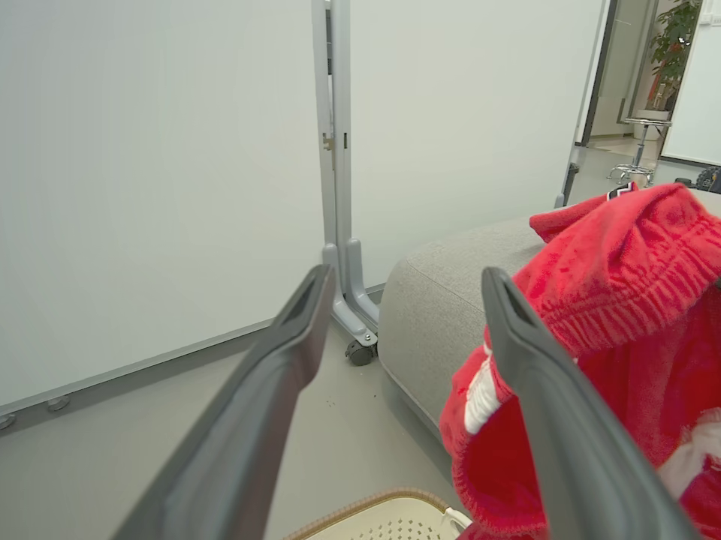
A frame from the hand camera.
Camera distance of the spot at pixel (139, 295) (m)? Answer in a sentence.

The depth of the spot at pixel (139, 295) is 0.734 m.

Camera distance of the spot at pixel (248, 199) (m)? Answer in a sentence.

The depth of the spot at pixel (248, 199) is 0.772 m.

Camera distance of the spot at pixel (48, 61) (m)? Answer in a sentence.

The depth of the spot at pixel (48, 61) is 0.537 m.

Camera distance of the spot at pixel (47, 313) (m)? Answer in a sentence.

The depth of the spot at pixel (47, 313) is 0.665 m.

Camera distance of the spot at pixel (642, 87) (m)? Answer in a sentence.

The depth of the spot at pixel (642, 87) is 3.908 m.

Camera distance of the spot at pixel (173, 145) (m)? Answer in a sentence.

The depth of the spot at pixel (173, 145) is 0.665 m.

